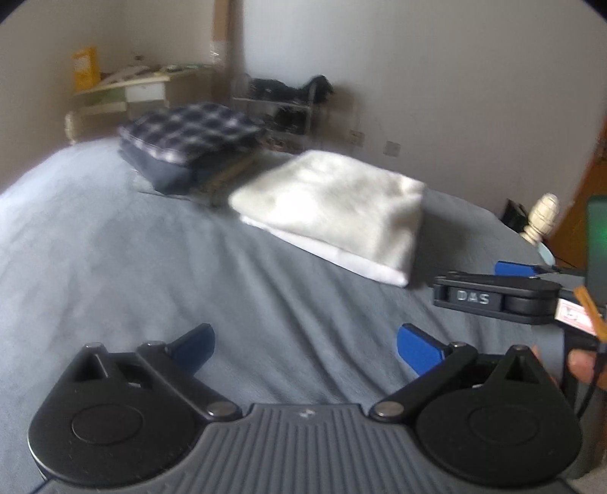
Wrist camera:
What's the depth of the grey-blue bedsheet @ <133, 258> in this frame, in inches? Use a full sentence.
From where the picture was taken, the grey-blue bedsheet @ <133, 258> is about 15.6 inches away.
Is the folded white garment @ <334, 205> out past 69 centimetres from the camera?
nope
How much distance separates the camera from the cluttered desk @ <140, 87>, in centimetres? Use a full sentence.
Along the camera's viewing axis, the cluttered desk @ <140, 87> is 111.3 centimetres out.
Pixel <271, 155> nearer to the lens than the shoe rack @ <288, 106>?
yep
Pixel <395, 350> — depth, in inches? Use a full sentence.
The distance from the camera to pixel <395, 350> is 13.5 inches.
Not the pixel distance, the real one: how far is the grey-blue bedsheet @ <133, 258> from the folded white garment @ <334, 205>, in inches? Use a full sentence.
The real-world distance between the grey-blue bedsheet @ <133, 258> and the folded white garment @ <334, 205> is approximately 13.0 inches.
